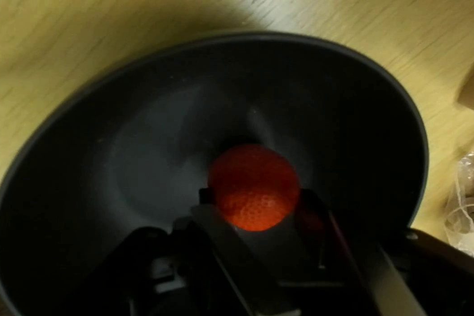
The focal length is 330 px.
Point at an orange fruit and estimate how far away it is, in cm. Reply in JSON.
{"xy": [252, 178], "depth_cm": 14.7}
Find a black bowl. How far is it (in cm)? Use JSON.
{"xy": [284, 91], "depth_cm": 15.2}
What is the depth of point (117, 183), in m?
0.176
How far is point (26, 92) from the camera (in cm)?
14.4
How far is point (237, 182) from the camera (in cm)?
14.7
